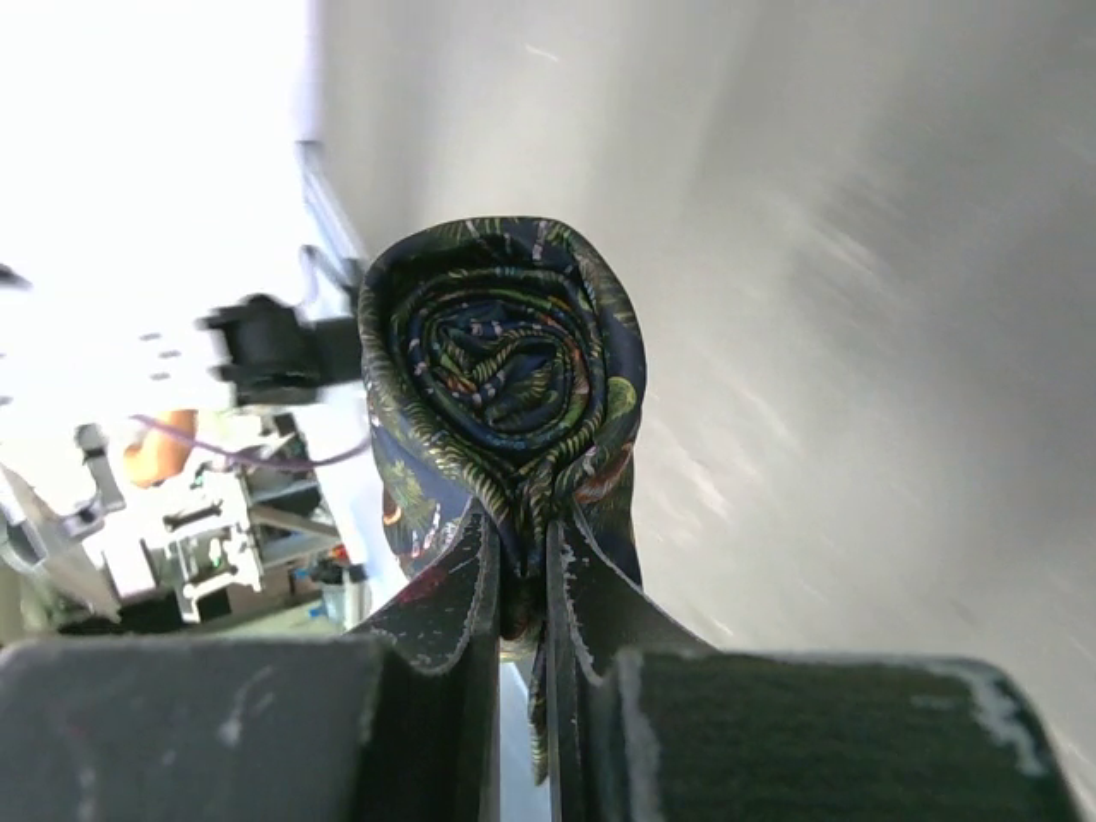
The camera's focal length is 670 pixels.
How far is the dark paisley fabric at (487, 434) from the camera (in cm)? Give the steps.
Actual span ≈ 6.1 cm
Opposite edges: (373, 449), (638, 416)
Span in pixels = √((638 - 373)² + (449 - 416)²) = 267 px
Distance from the camera = focal length × actual span / span in pixels = 670 × 6.1 / 267 = 15.3 cm
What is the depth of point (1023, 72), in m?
0.154
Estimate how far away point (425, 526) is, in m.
0.149
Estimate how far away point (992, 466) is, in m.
0.181
